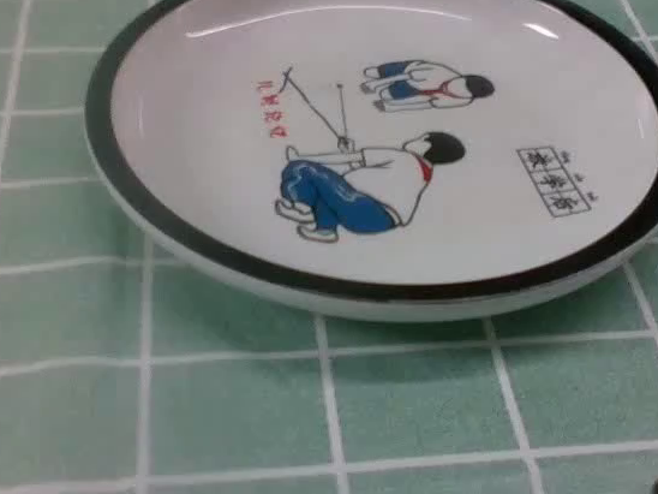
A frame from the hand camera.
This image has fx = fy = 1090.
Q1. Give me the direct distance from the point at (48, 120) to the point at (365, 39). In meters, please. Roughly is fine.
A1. 0.12 m

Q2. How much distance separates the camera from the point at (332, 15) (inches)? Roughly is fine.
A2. 16 in

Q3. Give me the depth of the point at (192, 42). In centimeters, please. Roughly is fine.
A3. 39 cm

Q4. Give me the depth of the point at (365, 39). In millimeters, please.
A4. 411 mm

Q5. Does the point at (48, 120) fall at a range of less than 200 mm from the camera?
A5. no

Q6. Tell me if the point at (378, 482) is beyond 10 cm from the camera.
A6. yes

